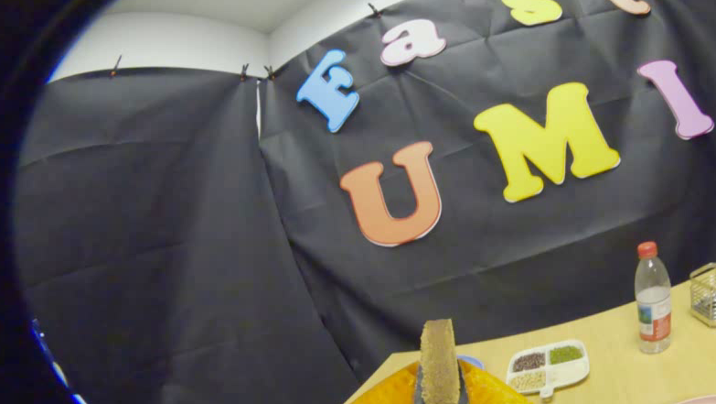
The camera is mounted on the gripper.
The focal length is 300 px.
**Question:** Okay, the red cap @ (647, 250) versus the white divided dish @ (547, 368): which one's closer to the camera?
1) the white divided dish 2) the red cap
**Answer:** 2

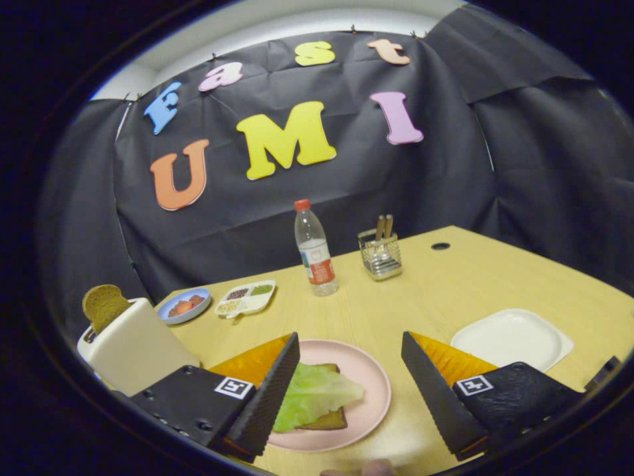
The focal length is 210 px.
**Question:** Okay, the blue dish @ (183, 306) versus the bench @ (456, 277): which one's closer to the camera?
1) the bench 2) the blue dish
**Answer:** 1

